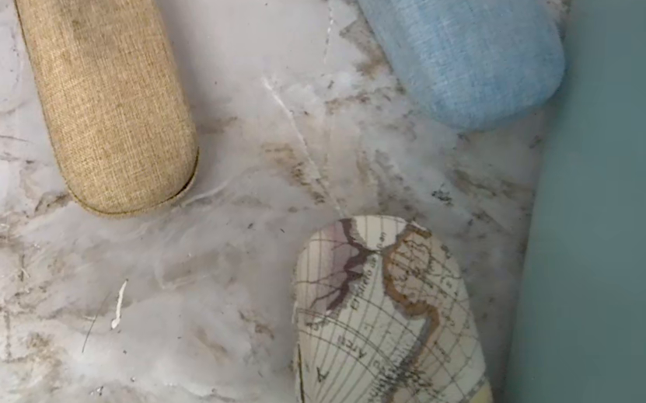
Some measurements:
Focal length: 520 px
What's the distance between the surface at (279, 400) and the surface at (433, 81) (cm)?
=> 13.2 centimeters
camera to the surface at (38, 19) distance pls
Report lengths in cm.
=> 19.4 centimeters
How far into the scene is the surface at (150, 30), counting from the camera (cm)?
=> 20.4 centimeters
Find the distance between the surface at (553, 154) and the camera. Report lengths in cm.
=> 24.7 centimeters
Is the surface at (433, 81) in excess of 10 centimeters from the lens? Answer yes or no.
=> Yes
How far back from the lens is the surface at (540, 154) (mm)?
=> 268 millimeters
